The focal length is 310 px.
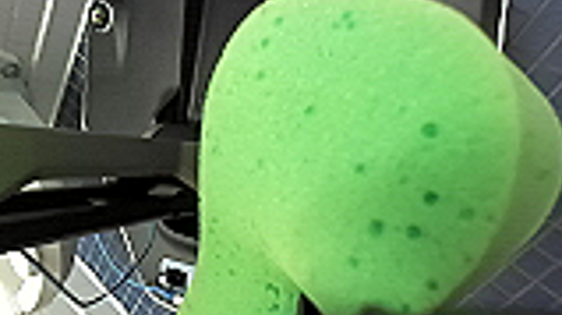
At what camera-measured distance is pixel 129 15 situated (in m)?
0.53

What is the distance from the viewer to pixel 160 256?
50.6 centimetres

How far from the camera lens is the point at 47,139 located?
176mm

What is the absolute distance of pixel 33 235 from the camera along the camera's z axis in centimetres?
18.3

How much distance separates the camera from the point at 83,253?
1.05 metres

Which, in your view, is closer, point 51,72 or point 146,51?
point 146,51

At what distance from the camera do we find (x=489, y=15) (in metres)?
0.33

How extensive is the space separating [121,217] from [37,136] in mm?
93

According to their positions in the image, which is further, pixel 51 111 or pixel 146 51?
pixel 51 111

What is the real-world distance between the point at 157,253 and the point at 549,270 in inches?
27.94

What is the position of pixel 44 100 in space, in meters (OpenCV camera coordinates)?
(-0.816, -0.195, 1.043)

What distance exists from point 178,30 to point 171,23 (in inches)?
0.78

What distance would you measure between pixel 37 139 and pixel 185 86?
341 mm

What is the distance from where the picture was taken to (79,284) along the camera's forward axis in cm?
103.3

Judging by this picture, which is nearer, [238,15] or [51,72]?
[238,15]

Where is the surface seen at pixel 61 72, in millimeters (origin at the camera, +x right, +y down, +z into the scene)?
(-742, -287, 1028)

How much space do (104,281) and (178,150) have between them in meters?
1.02

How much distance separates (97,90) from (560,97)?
2.645ft

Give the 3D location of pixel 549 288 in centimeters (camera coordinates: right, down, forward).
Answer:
(50.3, 24.5, 58.0)

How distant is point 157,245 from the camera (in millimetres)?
507

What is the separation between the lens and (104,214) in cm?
22.8

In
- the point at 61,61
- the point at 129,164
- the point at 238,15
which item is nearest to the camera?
the point at 129,164

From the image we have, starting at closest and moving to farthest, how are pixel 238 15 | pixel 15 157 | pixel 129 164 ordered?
pixel 15 157
pixel 129 164
pixel 238 15
